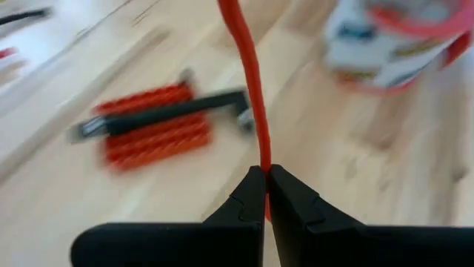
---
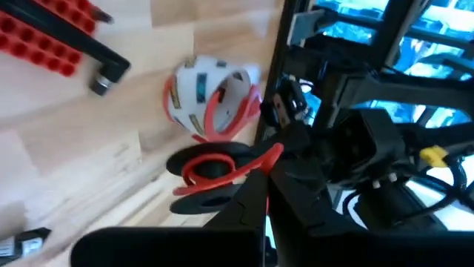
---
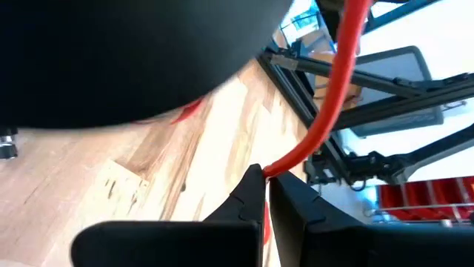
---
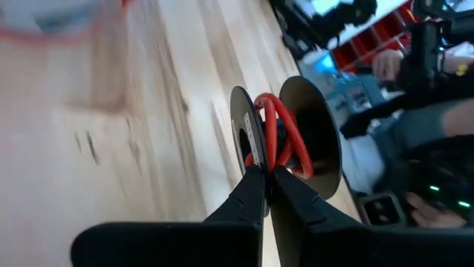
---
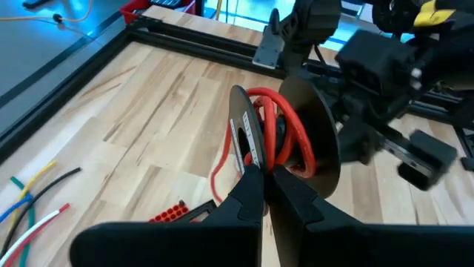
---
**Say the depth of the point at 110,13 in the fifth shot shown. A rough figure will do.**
around 224 centimeters

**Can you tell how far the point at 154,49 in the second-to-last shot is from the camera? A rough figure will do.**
around 18 centimeters

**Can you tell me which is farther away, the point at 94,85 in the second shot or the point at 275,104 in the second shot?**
the point at 275,104 in the second shot

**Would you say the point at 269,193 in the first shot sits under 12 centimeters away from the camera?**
yes

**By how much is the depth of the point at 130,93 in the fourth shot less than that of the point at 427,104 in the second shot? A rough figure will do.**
26 centimeters

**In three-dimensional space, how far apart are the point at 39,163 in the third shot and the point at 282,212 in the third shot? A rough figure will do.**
around 17 centimeters

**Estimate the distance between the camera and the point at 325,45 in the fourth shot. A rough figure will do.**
around 65 centimeters

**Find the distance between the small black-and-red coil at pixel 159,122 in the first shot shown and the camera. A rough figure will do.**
around 14 centimeters

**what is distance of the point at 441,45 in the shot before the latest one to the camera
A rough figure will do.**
around 51 centimeters

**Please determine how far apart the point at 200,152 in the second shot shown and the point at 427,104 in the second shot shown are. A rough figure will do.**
around 42 centimeters

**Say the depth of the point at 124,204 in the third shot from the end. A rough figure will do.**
around 20 centimeters

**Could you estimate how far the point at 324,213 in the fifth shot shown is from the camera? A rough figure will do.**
around 6 centimeters

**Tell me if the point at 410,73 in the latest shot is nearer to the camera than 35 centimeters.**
yes

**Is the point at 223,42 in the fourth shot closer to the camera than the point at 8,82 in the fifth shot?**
yes

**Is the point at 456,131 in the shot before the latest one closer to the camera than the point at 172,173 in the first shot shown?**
no

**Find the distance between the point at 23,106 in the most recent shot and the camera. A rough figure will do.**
around 144 centimeters

